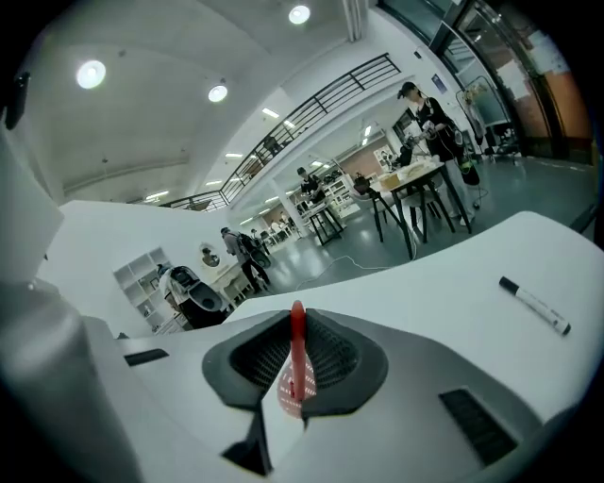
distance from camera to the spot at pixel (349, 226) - 332 centimeters.
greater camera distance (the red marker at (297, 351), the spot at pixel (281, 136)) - The spot at pixel (281, 136).
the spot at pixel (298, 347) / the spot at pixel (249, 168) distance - 580 centimeters.
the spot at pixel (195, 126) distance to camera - 344 centimeters.
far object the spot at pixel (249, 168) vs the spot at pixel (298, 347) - The spot at pixel (249, 168).
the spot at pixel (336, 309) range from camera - 34 centimeters.
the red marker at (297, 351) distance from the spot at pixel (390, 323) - 23 centimeters.
